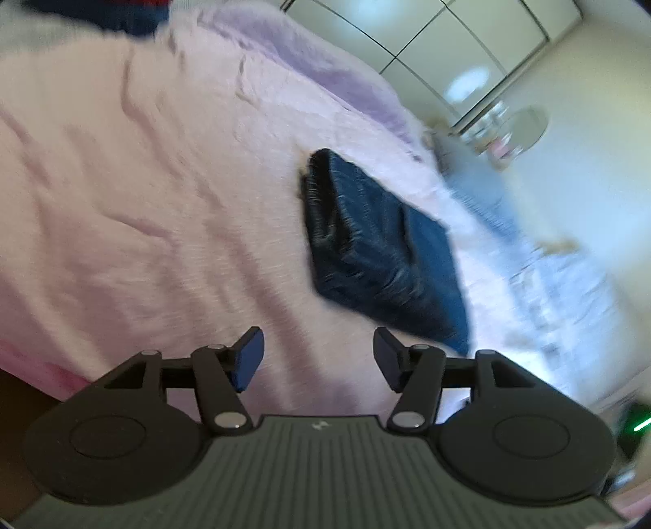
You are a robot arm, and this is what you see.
Out of the surface at 473,109 and the surface at 279,160, closest to the camera is the surface at 279,160.
Comparing the surface at 430,335 with the surface at 571,366, the nearer to the camera is the surface at 430,335.
In this image, the depth of the surface at 491,59 is roughly 179.3 cm.
Seen from the camera, the surface at 70,296 lies at a depth of 13.2 cm.
As the crow flies, the surface at 430,335 to the surface at 571,366 is 88.6 cm.
